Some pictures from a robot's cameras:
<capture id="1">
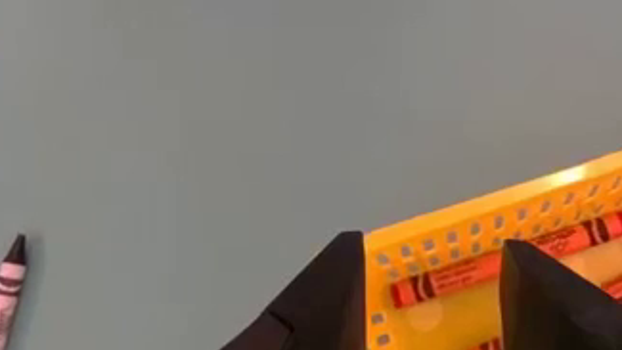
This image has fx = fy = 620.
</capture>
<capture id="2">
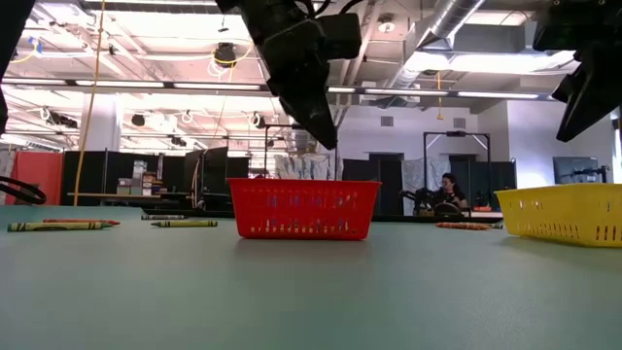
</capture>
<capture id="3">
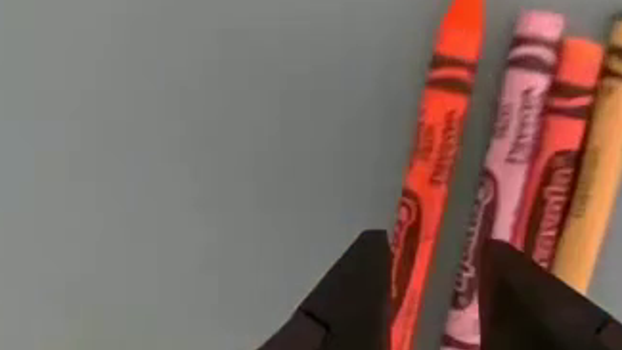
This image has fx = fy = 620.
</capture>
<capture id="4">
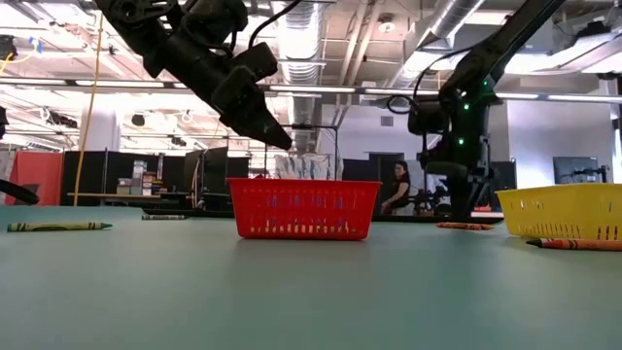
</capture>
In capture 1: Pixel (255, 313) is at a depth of 222 mm.
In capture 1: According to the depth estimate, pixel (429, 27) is 232 mm from the camera.
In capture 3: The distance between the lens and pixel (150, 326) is 131 mm.
